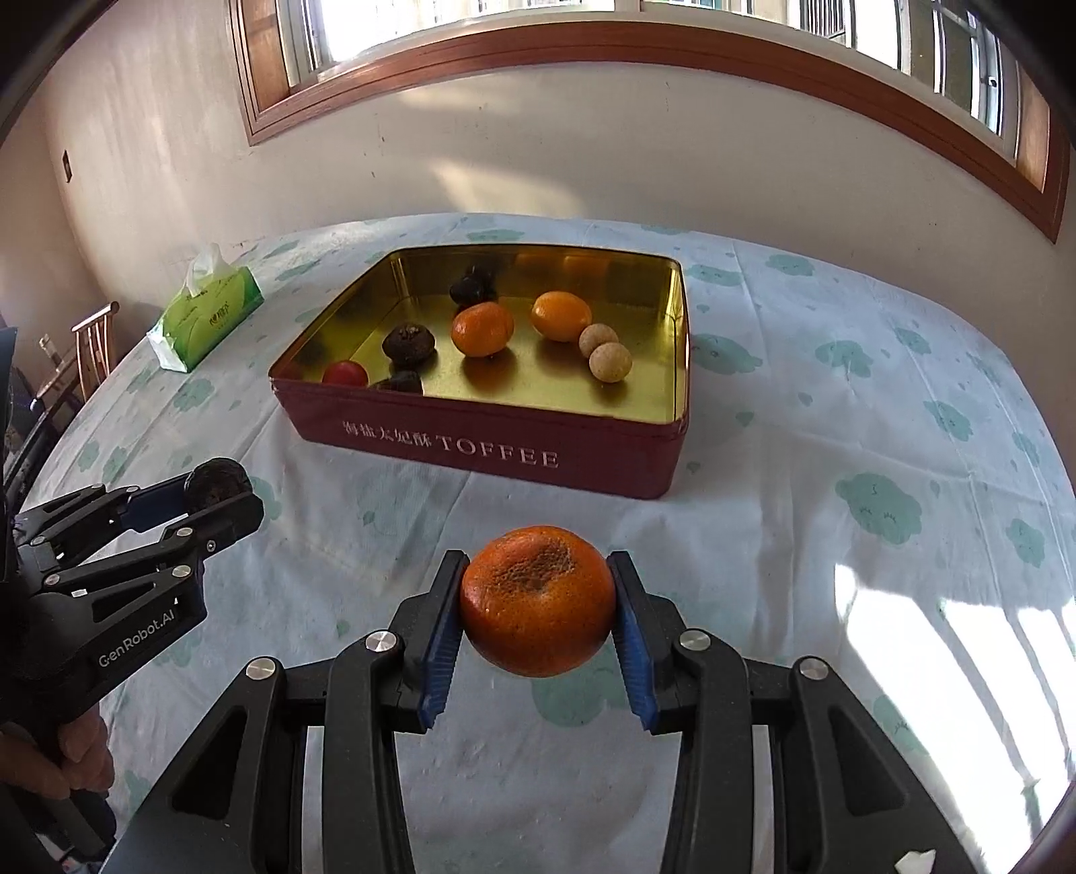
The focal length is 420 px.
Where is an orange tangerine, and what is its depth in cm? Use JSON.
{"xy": [538, 598], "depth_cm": 8.9}
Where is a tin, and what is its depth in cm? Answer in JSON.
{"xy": [484, 454], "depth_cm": 20.1}
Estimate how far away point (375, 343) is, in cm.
30.0
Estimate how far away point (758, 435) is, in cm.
21.5
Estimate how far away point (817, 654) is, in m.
0.136
